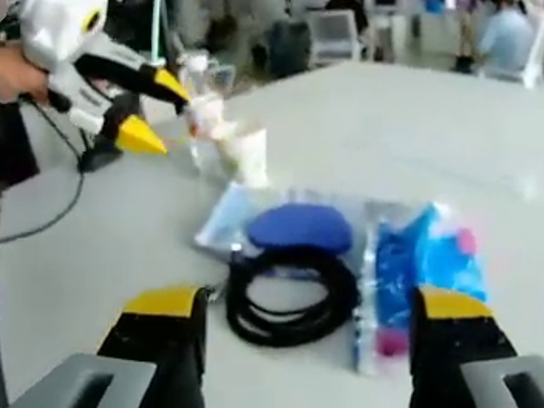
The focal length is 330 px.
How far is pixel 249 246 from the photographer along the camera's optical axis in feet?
1.100

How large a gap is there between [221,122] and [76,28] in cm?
26.7

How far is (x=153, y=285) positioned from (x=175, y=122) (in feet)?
1.705

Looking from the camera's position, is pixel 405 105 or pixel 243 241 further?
pixel 405 105

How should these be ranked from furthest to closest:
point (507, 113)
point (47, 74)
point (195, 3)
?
point (195, 3)
point (507, 113)
point (47, 74)

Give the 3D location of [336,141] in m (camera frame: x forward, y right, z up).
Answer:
(0.536, 0.108, 0.105)

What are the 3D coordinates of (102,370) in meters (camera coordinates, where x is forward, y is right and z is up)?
(0.062, -0.039, -0.040)

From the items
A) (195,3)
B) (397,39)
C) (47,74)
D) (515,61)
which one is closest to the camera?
(47,74)

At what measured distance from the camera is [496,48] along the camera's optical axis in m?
1.528

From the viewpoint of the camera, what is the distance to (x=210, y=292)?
0.290 m

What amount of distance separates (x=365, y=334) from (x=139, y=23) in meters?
0.821

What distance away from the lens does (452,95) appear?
669 millimetres

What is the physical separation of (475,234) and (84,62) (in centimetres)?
43.2

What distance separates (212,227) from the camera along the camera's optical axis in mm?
353

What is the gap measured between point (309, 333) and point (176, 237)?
0.668 ft

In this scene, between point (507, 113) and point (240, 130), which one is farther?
point (507, 113)

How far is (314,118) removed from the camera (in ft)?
2.093

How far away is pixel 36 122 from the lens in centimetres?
149.4

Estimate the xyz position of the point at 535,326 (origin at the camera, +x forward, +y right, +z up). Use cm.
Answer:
(18.9, 20.6, -11.4)

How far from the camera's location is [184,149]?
593 millimetres

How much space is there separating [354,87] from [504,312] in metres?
0.716

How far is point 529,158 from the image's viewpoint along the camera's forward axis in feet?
1.267
